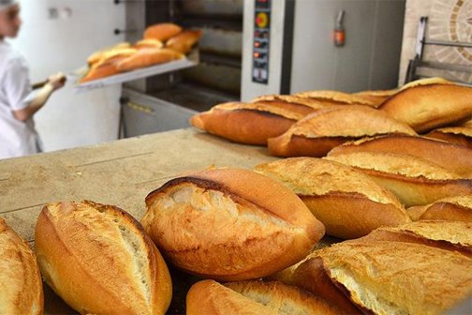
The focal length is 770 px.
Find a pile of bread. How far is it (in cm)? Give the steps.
Position in the image: (142, 51)
Edges: (79, 81), (201, 32)
Apparent size = sqrt((201 - 79)^2 + (81 - 32)^2) = 131 px
Real size: about 65.2 cm
Depth = focal length * real size / apparent size = 770 * 65.2 / 131 = 383.2 cm
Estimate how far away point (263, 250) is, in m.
1.909
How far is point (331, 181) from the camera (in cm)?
211.7
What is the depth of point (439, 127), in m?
2.458
